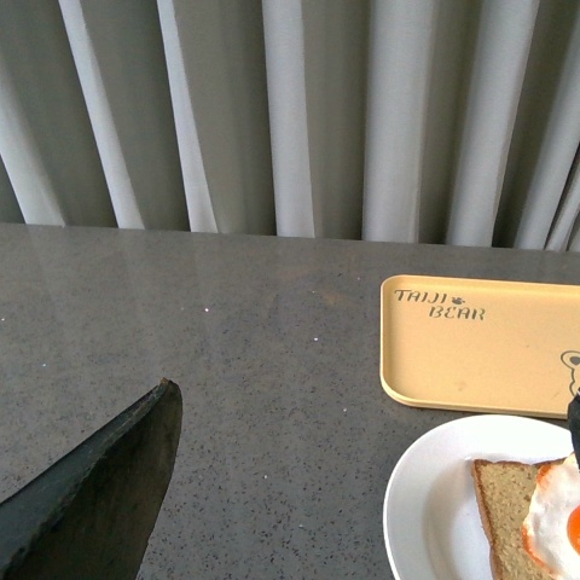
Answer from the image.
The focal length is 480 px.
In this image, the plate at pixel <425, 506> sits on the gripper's right.
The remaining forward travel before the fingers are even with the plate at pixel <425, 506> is 14 centimetres.
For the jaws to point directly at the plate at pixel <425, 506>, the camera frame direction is down.
